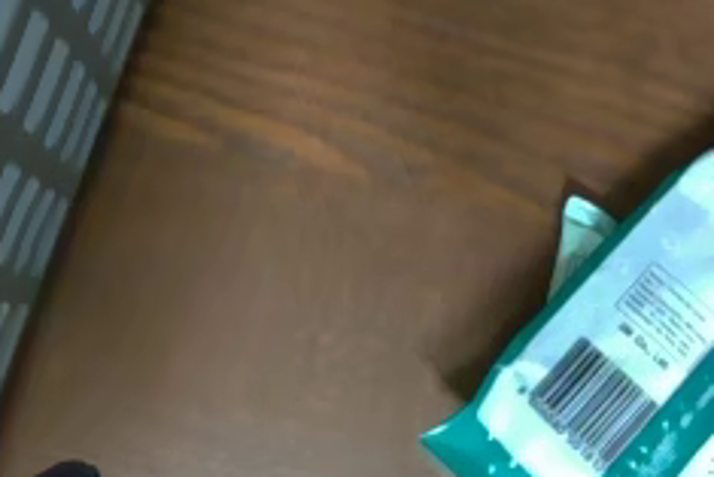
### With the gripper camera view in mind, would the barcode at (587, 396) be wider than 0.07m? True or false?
false

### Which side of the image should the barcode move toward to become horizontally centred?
left

